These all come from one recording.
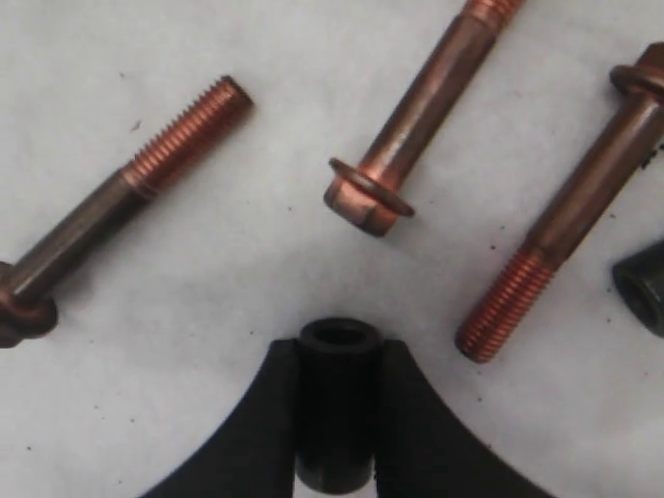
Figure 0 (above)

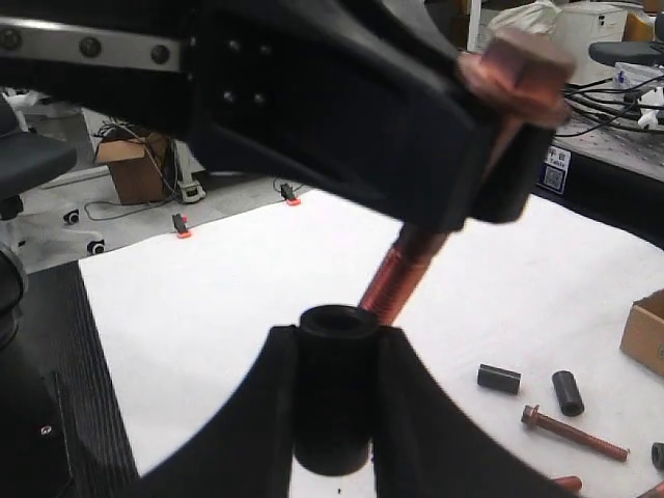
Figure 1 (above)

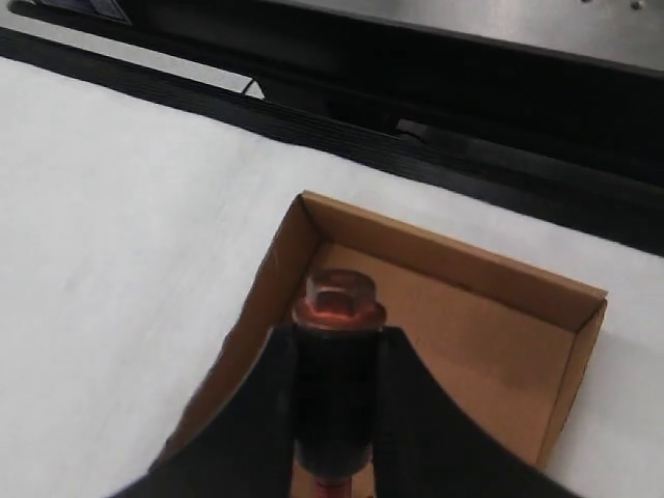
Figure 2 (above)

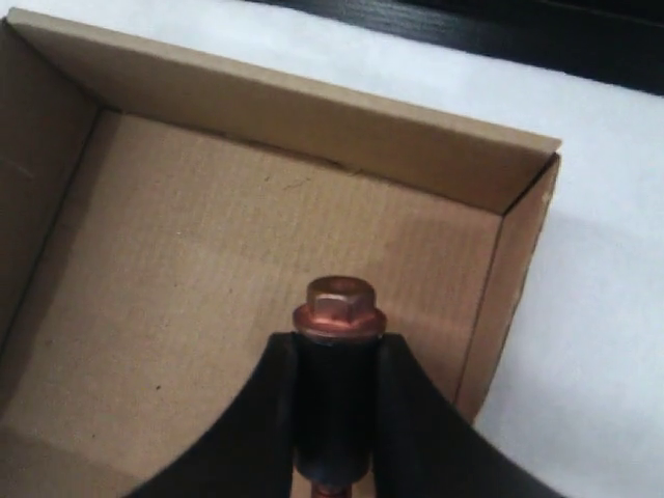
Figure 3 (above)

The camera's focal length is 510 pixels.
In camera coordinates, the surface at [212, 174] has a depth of 6.9 inches.
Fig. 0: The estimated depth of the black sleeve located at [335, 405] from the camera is 4.0 inches.
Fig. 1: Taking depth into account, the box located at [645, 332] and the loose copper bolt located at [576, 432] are 4.7 inches apart.
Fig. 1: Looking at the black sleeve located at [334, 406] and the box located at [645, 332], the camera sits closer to the black sleeve.
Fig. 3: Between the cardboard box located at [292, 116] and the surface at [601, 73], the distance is 4.3 inches.
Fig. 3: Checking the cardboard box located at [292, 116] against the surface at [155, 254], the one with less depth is the cardboard box located at [292, 116].
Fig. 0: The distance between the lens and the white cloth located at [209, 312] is 4.6 inches.
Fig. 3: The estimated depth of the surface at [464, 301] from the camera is 6.2 inches.
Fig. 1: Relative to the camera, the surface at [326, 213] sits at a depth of 29.5 inches.
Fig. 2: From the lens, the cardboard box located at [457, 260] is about 8.9 inches away.
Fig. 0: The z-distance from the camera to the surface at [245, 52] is 4.2 inches.
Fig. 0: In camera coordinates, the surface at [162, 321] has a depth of 4.7 inches.
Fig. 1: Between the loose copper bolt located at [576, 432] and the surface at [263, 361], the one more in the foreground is the surface at [263, 361].
